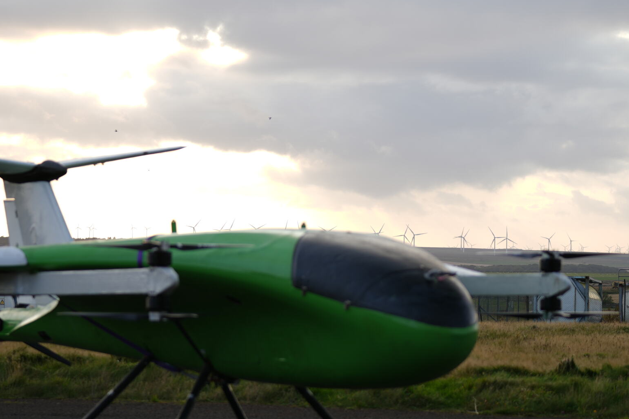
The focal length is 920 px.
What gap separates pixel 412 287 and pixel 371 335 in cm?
66

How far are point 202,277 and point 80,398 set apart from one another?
31.2ft

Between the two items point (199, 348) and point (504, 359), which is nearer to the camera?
point (199, 348)

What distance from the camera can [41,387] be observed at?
1931 centimetres

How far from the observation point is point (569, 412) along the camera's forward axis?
56.1 ft

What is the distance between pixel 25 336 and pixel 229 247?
4.44 meters

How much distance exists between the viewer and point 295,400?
1847cm

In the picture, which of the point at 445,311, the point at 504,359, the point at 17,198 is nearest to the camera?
the point at 445,311

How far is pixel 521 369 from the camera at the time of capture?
71.6 feet

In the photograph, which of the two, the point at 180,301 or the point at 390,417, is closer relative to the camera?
the point at 180,301

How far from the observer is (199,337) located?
1116 cm

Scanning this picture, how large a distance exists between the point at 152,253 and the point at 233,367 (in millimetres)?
2155

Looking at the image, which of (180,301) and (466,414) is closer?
(180,301)

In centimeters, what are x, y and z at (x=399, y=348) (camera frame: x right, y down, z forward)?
(88, 144, 948)

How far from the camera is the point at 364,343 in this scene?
9685mm

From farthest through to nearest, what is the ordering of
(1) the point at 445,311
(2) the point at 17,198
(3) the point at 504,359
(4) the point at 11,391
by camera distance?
(3) the point at 504,359 → (4) the point at 11,391 → (2) the point at 17,198 → (1) the point at 445,311

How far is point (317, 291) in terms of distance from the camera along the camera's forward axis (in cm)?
990

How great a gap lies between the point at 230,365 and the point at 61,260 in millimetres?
2338

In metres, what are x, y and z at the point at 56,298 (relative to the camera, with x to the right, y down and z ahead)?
(-3.62, 1.26, 12.91)

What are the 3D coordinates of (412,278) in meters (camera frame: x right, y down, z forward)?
(1.04, 0.74, 9.73)

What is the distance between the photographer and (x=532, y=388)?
61.3 feet

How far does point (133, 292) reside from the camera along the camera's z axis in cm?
950

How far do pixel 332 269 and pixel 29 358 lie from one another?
15.5 meters
